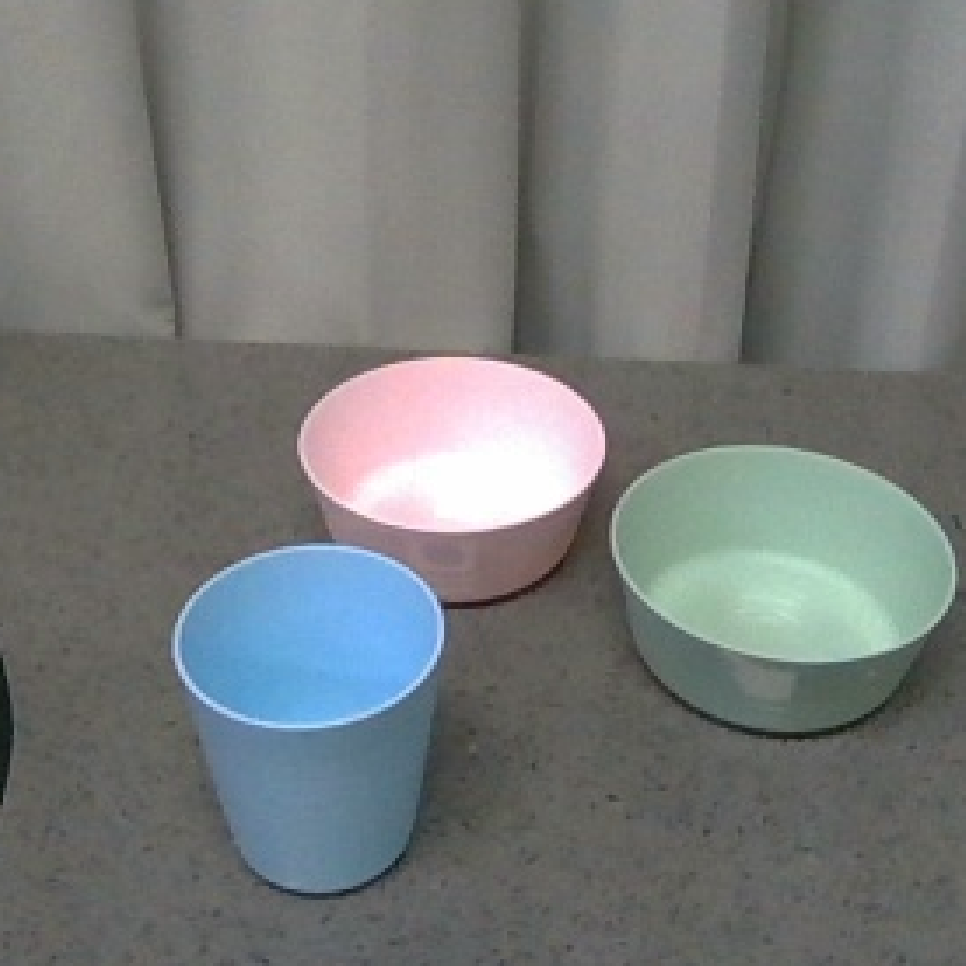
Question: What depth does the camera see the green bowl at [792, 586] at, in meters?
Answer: That's 0.536 m.

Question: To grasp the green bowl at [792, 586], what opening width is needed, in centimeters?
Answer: 11.6 cm, roughly.

